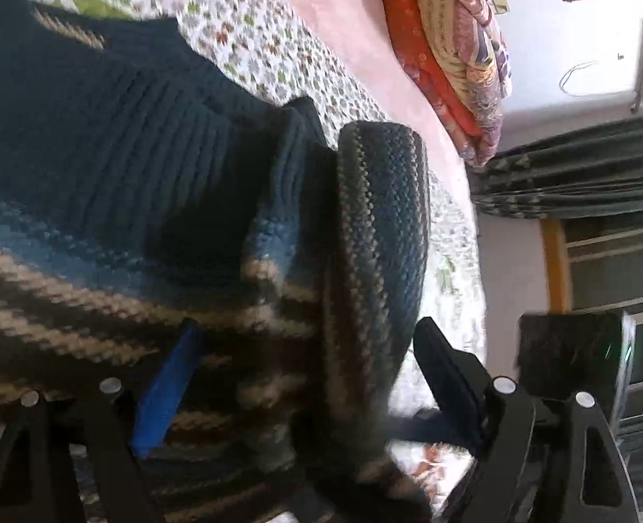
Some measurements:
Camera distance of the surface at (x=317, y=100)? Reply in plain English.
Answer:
The depth is 28.5 cm.
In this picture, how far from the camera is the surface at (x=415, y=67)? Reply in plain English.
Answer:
I'd say 58.9 cm.
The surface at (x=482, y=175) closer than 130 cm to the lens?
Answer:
nope
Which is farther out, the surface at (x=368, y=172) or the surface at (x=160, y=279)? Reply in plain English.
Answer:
The surface at (x=368, y=172), I'd say.
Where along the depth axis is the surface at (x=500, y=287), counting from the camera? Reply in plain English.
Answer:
221.1 cm or so.
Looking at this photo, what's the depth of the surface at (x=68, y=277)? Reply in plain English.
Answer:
Estimated at 8.7 cm.
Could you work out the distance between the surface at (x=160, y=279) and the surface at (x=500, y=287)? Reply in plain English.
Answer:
Somewhere around 257.8 cm.
